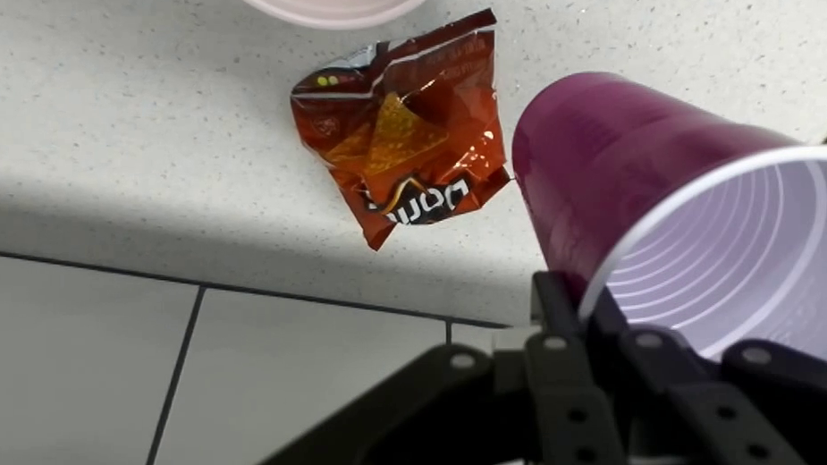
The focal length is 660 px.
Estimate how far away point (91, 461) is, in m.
0.404
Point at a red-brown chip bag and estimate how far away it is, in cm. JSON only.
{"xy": [396, 107], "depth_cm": 32.7}
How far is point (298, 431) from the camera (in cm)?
45.0
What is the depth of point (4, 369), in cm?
43.3
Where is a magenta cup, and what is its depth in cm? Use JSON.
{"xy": [750, 235], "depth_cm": 20.2}
